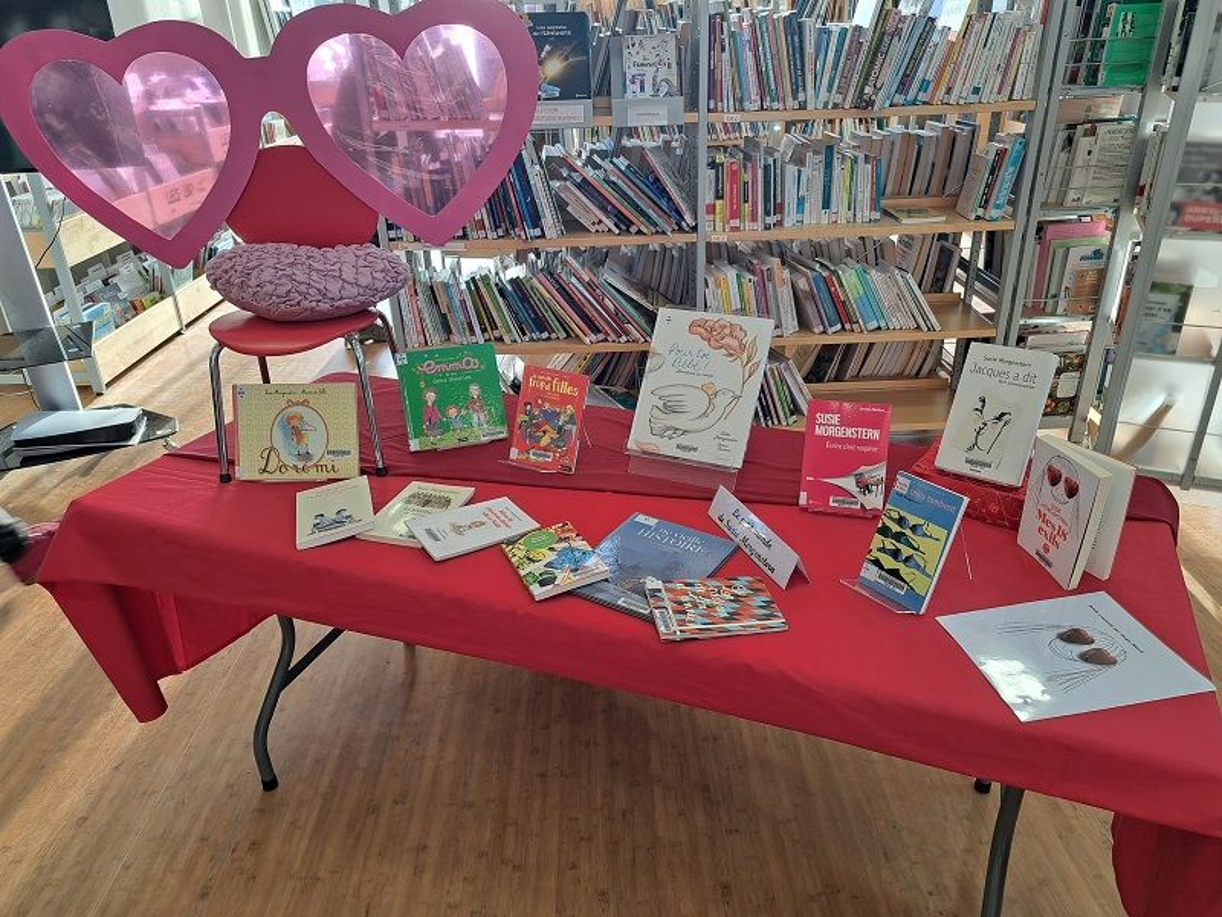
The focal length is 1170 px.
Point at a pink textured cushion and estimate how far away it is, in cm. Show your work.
Position in the image: (306, 278)
Opposite edges: (208, 280), (407, 278)
Span in pixels = √((407 − 208)² + (280 − 278)²) = 199 px
True span ≈ 36.8 cm
Distance from the camera = focal length × true span / span in pixels = 1170 × 36.8 / 199 = 216.4 cm
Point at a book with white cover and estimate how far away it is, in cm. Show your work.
Position in the image: (700, 387)
Opposite edges: (674, 457), (727, 315)
Span in pixels = √((727 − 674)² + (457 − 315)²) = 152 px
True span ≈ 26.8 cm
Distance from the camera = focal length × true span / span in pixels = 1170 × 26.8 / 152 = 206.3 cm
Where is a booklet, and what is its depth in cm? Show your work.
Position in the image: (1070, 656)
Opposite edges: (938, 622), (1213, 686)
Span in pixels = √((1213 − 938)² + (686 − 622)²) = 282 px
True span ≈ 38.6 cm
Distance from the camera = focal length × true span / span in pixels = 1170 × 38.6 / 282 = 160.1 cm
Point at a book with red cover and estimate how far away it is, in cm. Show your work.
Position in the image: (845, 457)
Opposite edges: (837, 512), (851, 402)
Span in pixels = √((851 − 837)² + (512 − 402)²) = 111 px
True span ≈ 18.6 cm
Distance from the camera = focal length × true span / span in pixels = 1170 × 18.6 / 111 = 196.1 cm
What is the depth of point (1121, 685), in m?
1.545
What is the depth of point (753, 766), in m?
2.290
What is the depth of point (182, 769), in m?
2.292
